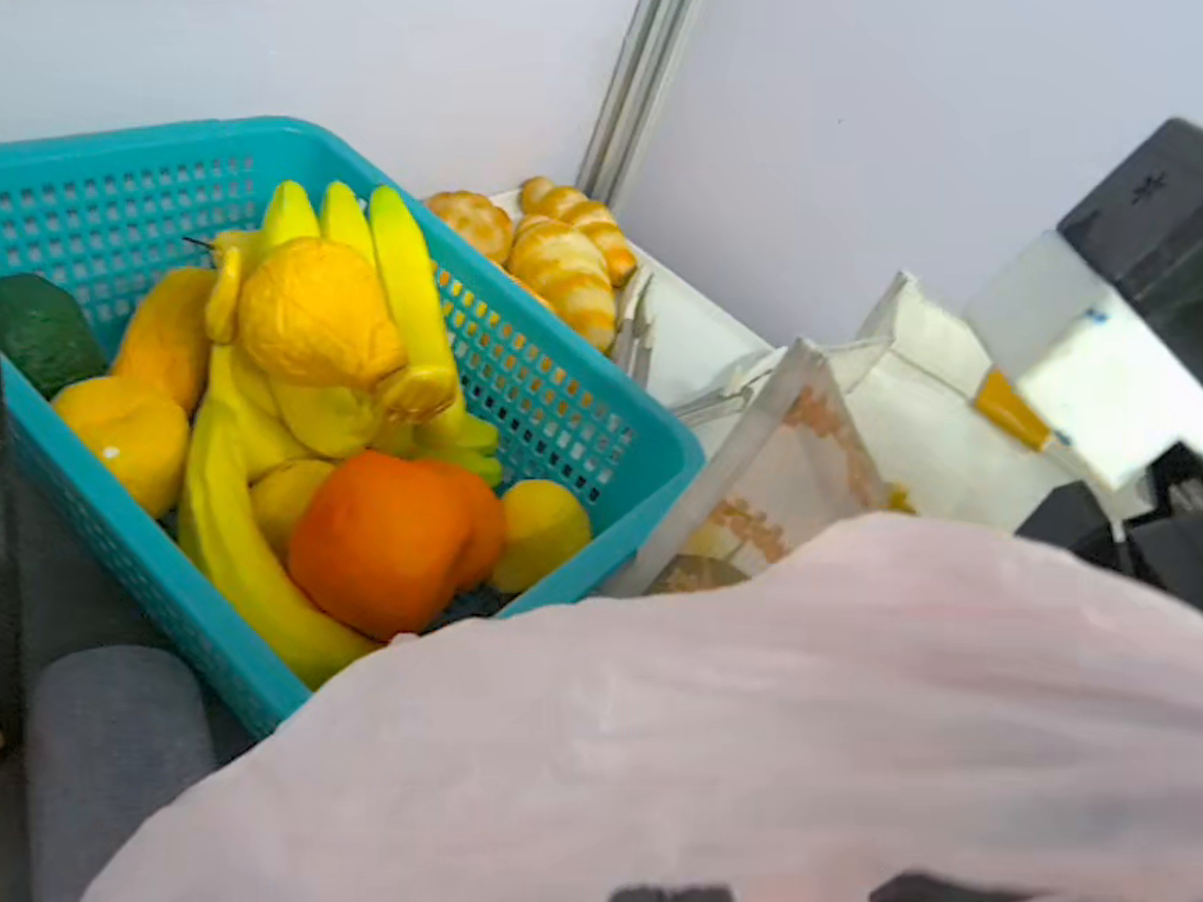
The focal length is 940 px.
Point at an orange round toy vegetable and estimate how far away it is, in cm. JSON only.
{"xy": [386, 526], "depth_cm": 38.9}
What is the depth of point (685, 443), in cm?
50.3
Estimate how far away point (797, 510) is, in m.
0.36
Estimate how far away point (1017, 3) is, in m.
0.65
